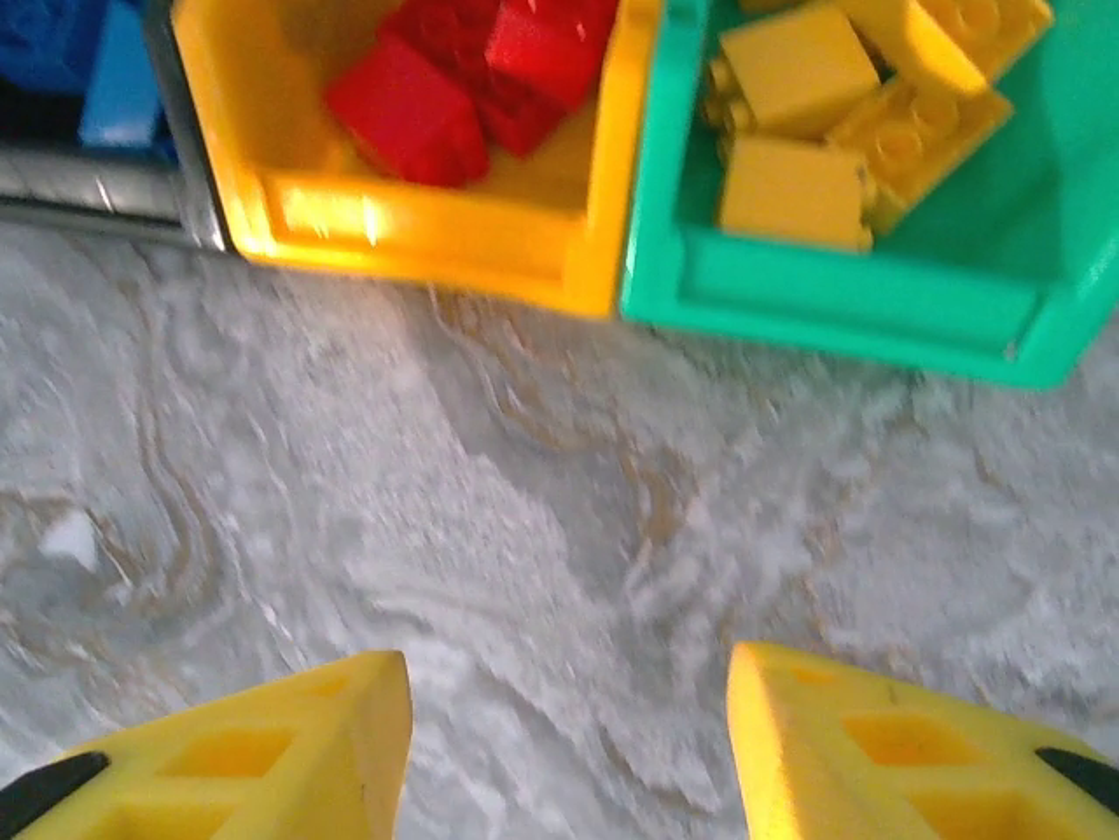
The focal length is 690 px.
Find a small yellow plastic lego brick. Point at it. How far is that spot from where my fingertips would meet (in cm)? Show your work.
Where the fingertips would meet: pixel (569, 679), depth ≈ 9.3 cm
Small yellow plastic lego brick: pixel (915, 135), depth ≈ 20.3 cm
Forward = object depth − fingertip depth = 20.3 − 9.3 = 11.0 cm
Right of the fingertips ≈ 10.5 cm
Down from the fingertips ≈ -12.1 cm
Distance = √(forward² + right² + down²) = √(11.0² + 10.5² + (-12.1)²) = 19.4 cm
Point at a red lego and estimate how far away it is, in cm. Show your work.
Location: (410, 118)
Edge pixels: (375, 163), (454, 84)
Size in the image = √((454 − 375)² + (163 − 84)²) = 112 px
Real size ≈ 3.5 cm
Depth = focal length × real size ÷ size in the image = 690 × 3.5 ÷ 112 = 21.6 cm
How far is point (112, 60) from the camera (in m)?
0.220
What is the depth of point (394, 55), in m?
0.218
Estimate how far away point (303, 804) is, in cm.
5.9
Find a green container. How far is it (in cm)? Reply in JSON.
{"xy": [992, 284], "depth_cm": 17.2}
